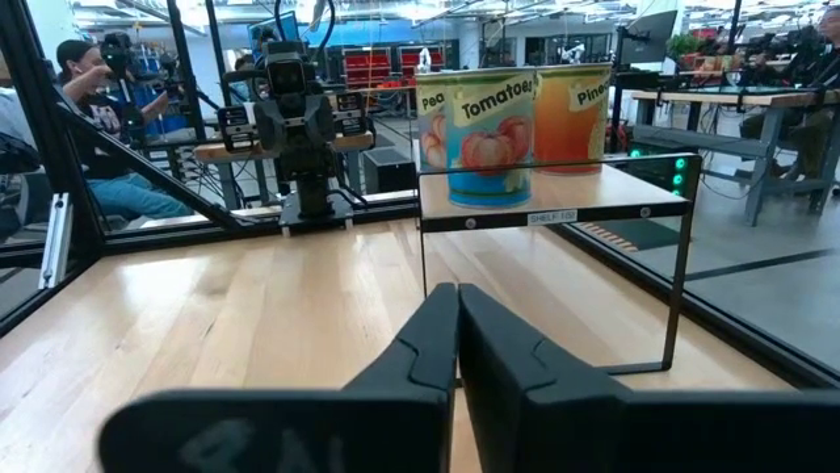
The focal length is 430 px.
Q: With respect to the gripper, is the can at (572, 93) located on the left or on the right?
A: right
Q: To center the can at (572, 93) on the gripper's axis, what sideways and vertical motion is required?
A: right 12.6 cm, up 4.2 cm
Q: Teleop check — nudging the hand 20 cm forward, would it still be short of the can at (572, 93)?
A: yes
